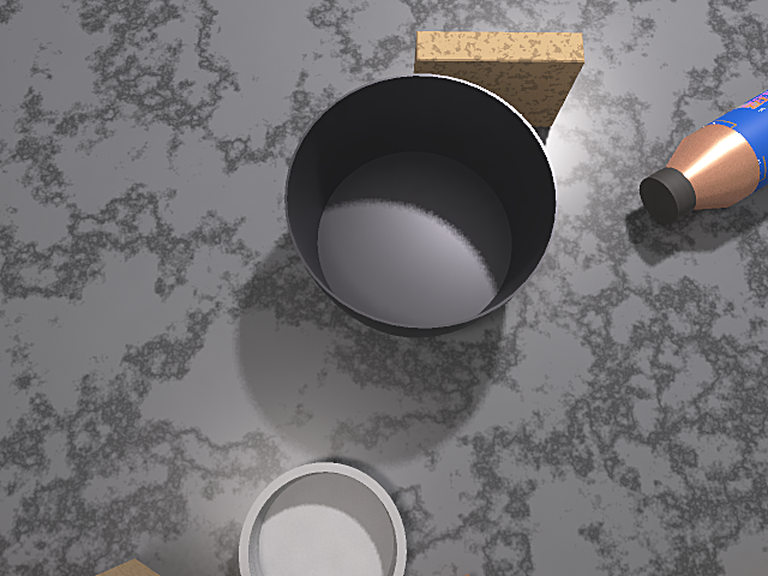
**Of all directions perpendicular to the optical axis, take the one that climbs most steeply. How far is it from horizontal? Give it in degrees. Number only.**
15

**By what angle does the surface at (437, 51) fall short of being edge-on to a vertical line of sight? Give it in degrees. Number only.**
90

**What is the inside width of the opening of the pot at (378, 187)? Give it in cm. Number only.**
13.3

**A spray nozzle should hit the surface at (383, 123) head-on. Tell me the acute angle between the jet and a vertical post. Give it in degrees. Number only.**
83

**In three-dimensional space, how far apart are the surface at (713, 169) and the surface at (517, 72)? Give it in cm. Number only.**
12.1

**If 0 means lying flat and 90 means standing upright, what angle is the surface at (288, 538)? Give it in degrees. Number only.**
0

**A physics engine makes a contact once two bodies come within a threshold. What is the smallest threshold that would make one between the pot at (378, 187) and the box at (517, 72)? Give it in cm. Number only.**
1.2

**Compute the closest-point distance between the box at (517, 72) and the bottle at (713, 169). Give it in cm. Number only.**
6.5

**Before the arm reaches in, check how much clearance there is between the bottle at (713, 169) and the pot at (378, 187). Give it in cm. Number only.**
7.2

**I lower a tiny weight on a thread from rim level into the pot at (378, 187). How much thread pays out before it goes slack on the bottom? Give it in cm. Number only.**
6.9

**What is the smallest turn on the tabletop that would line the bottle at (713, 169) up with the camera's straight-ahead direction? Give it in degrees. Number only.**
60

